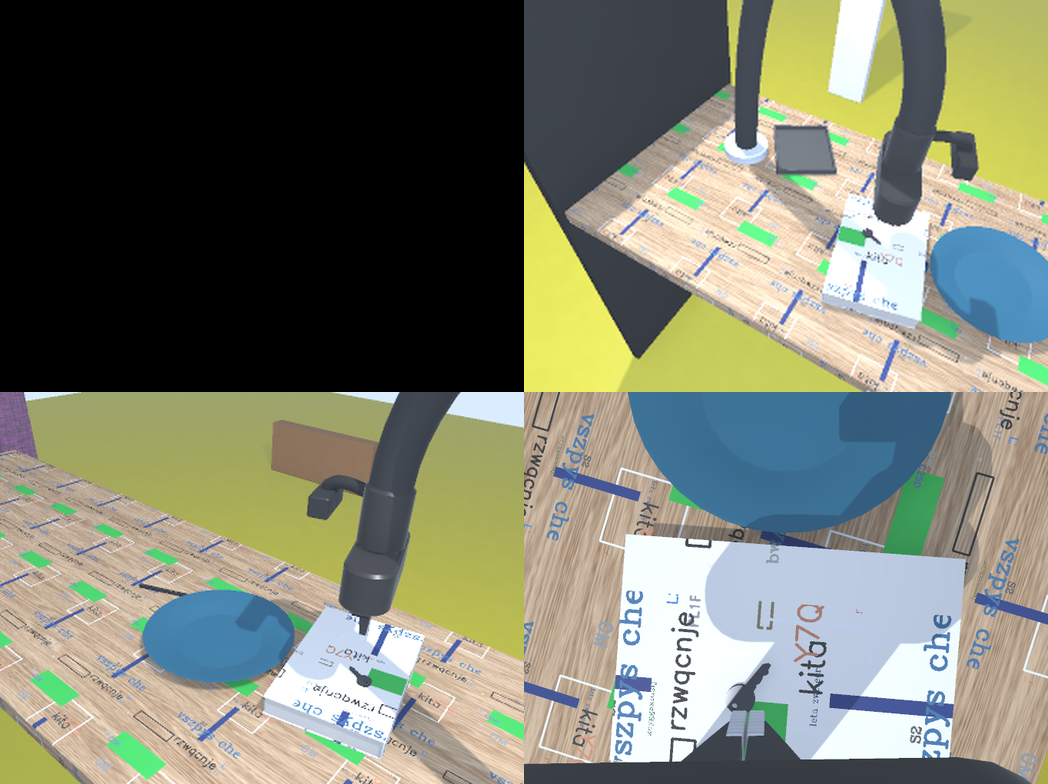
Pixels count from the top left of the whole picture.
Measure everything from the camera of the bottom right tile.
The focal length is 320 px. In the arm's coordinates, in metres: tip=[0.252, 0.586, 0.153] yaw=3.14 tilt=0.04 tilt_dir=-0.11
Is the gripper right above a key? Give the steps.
Key: pixel (745, 691)
Where the gripper would land: (758, 679)
Error right in the picture ≈ -0.007 m
Error up in the picture ≈ -0.007 m
Picture right, in the arm's axes = (cos(yaw), sin(yaw)) = (cos(3.14), sin(3.14)) = (-1.000, 0.002)
Picture up, in the arm's axes = (-sin(yaw), cos(yaw)) = (-0.002, -1.000)
Move = error right × picture right + error up × picture up = -0.007 × (-1.000, 0.002) + (-0.007) × (-0.002, -1.000) = (0.007, 0.007) m
Goal = tip + move = (0.252, 0.586) + (0.007, 0.007) = (0.259, 0.593) m
Length of the move = √(0.007² + 0.007²) = 0.010 m
Lined up (within 0.02 m)? 0.010 < 0.02, so yes
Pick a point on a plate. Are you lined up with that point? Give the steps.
Plate: pixel (788, 439)
Where the gripper would land: (758, 679)
Error right in the picture ≈ 0.022 m
Error up in the picture ≈ 0.159 m
Picture right, in the arm's axes = (cos(yaw), sin(yaw)) = (cos(3.14), sin(3.14)) = (-1.000, 0.002)
Picture up, in the arm's axes = (-sin(yaw), cos(yaw)) = (-0.002, -1.000)
Move = error right × picture right + error up × picture up = 0.022 × (-1.000, 0.002) + 0.159 × (-0.002, -1.000) = (-0.022, -0.159) m
Goal = tip + move = (0.252, 0.586) + (-0.022, -0.159) = (0.230, 0.427) m
Length of the move = √((-0.022)² + (-0.159)²) = 0.161 m
Lined up (within 0.02 m)? 0.161 ≥ 0.02, so no
